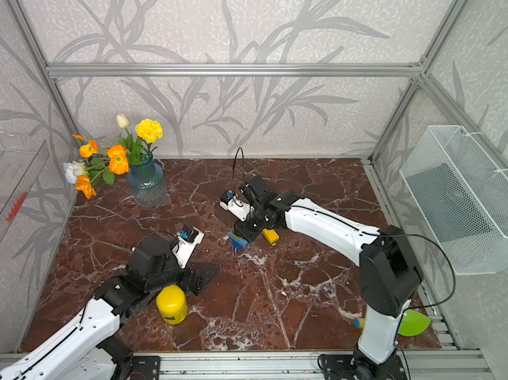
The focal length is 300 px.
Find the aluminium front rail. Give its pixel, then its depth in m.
(210, 374), 0.764 m
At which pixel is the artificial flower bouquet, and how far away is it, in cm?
(133, 150), 88.8 cm
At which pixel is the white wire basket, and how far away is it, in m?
(494, 233), 0.601 m
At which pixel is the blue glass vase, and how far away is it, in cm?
(148, 185), 99.3 cm
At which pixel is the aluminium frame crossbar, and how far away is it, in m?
(390, 70), 0.954 m
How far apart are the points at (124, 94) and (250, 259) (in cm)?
70.5
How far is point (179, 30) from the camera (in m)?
0.891
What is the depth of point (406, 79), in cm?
101.0
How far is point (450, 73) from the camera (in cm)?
87.9
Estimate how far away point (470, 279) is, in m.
0.806
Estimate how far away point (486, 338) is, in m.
0.765
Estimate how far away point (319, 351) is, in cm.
80.2
